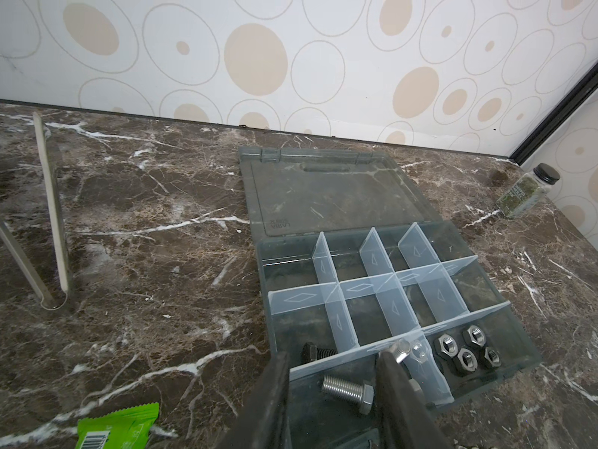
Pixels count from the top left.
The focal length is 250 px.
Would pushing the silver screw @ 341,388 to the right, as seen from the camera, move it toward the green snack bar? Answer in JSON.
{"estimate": "no"}
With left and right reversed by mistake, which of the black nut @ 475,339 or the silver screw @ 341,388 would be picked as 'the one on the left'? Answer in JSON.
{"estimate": "the black nut"}
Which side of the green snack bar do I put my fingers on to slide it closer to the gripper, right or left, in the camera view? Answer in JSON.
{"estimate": "left"}
